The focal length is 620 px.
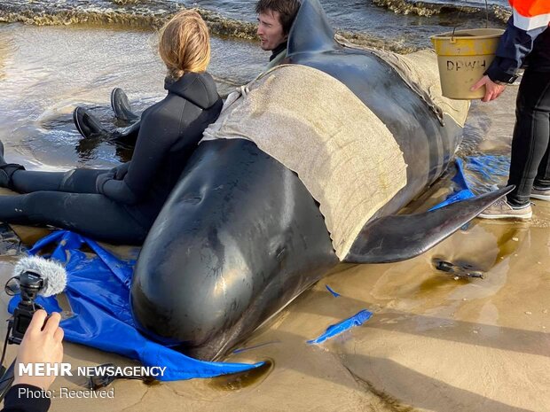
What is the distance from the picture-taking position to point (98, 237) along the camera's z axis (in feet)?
15.5

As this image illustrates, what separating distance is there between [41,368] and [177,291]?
1.13 meters

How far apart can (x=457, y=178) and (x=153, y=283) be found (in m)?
3.54

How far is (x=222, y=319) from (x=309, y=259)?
2.48 feet

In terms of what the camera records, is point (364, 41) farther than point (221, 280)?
Yes

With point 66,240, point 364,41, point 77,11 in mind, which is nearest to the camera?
point 66,240

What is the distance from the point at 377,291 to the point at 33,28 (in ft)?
36.1

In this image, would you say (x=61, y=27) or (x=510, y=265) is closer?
(x=510, y=265)

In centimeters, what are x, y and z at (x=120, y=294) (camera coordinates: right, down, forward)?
(-103, 59, 414)

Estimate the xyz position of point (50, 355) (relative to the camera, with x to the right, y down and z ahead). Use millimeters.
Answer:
(-782, 521, 2158)

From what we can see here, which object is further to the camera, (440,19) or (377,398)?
(440,19)

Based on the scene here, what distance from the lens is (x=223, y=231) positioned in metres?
3.39

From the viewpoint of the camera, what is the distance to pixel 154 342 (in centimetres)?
342

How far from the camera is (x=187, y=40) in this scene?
3.97 metres

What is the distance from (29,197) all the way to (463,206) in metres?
3.36

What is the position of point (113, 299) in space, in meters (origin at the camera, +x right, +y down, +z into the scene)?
(-1.05, 0.61, 4.07)

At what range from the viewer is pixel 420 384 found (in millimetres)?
3348

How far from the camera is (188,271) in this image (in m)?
3.21

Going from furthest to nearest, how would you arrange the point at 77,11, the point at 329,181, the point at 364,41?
1. the point at 77,11
2. the point at 364,41
3. the point at 329,181

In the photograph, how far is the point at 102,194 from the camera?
185 inches

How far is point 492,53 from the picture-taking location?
14.0 ft

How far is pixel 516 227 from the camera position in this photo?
5004 millimetres

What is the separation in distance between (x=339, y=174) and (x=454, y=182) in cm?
220
